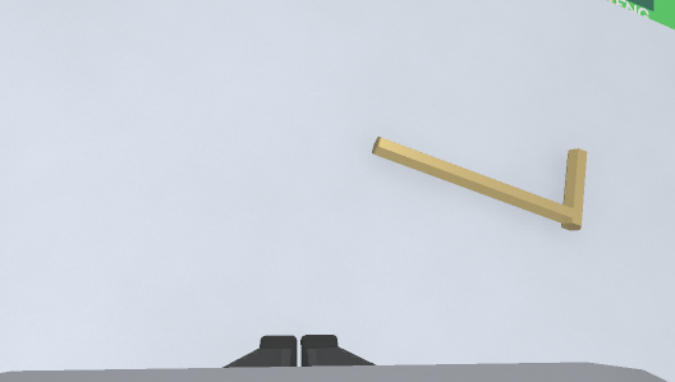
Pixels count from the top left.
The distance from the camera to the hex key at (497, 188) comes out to 16 cm.
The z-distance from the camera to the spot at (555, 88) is 18 cm.
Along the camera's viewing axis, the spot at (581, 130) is 18 cm out.
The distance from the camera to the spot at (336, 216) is 15 cm.
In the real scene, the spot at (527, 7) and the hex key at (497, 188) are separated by 7 cm, point to point.
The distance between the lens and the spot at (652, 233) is 18 cm.
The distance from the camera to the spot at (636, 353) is 16 cm.
